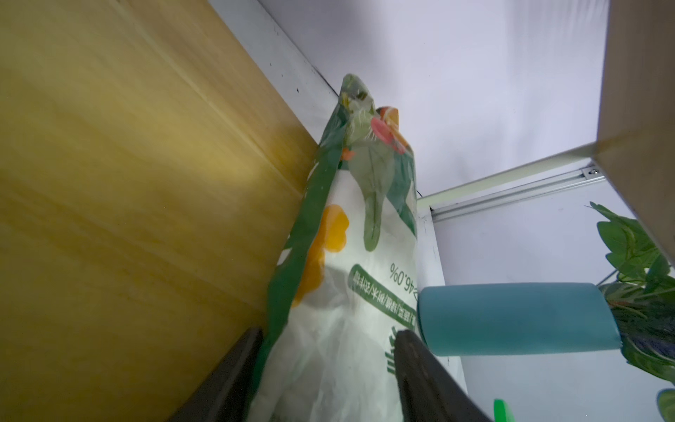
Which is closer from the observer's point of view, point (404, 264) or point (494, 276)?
point (404, 264)

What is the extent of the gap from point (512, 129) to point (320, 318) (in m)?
0.487

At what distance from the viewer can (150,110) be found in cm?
9.0

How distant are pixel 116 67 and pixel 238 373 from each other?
105 mm

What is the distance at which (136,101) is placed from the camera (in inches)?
3.41

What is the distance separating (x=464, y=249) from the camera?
678 mm

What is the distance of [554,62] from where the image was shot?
30.4cm

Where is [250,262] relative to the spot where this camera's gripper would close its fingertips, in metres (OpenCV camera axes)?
(-0.039, -0.027, 0.015)

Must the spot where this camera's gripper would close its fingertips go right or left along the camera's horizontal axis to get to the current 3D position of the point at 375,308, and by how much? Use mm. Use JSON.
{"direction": "right", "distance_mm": 20}

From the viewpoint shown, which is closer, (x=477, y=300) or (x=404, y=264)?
(x=404, y=264)

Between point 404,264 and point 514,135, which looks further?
point 514,135

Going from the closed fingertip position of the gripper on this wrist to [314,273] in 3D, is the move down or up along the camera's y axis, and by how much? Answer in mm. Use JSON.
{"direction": "up", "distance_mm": 27}

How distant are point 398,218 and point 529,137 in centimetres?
45.6

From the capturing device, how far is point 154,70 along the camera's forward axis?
0.095m

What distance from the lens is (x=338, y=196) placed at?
0.111 meters

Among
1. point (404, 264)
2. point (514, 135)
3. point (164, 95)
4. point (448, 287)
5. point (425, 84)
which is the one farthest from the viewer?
point (514, 135)

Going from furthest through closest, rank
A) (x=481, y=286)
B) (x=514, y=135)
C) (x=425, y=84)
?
1. (x=514, y=135)
2. (x=481, y=286)
3. (x=425, y=84)

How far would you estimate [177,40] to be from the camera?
0.107 metres

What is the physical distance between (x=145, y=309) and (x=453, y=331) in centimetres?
38.8

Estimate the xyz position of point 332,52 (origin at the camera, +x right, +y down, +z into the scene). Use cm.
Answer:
(0.0, -17.3, 28.2)

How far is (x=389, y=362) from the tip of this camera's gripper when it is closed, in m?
0.034

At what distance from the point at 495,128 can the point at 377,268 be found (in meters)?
0.419

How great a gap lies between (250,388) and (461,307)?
0.365 meters

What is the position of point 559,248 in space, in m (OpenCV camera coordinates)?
(0.539, 0.090, 0.561)

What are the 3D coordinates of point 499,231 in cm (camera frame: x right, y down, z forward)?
(45.2, 6.0, 64.1)

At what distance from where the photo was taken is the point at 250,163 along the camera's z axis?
0.125 m

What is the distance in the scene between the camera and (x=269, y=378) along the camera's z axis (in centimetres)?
7.2
